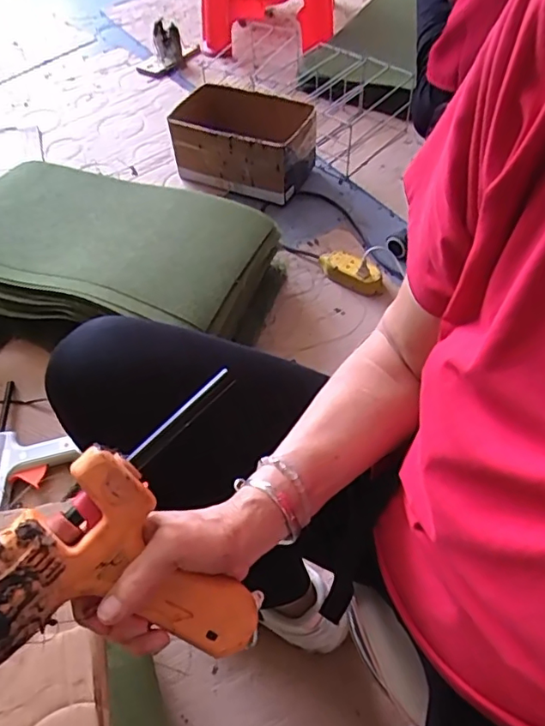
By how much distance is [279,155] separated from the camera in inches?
45.78

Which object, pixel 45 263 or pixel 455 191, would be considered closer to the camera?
pixel 455 191

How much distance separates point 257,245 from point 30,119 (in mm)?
873

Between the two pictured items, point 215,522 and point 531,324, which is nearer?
point 531,324

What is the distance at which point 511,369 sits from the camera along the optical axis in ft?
0.882

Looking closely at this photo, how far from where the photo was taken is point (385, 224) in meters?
1.207

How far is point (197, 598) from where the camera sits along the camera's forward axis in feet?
1.095

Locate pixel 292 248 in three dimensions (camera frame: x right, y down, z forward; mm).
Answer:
(41, -239, 1175)

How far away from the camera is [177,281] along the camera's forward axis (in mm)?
921

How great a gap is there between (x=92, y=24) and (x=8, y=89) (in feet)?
1.341

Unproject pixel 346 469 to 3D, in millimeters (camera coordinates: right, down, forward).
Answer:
(55, 81, 409)

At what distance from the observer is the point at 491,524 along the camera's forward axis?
28.0cm

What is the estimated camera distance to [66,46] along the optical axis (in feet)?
5.631

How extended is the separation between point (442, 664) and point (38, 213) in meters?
1.003

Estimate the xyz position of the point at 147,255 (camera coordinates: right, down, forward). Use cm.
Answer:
(-21.3, -18.0, 94.7)

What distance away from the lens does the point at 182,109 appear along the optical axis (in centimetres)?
120.1

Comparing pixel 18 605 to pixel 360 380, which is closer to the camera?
pixel 18 605

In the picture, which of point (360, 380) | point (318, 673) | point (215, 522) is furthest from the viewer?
point (318, 673)

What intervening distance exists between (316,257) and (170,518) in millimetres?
876

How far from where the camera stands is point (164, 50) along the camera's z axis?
5.312 feet

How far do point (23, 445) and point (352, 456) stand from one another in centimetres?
64.5

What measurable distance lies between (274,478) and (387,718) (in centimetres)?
47.8

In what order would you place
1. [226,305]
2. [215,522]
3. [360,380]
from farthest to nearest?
[226,305]
[360,380]
[215,522]
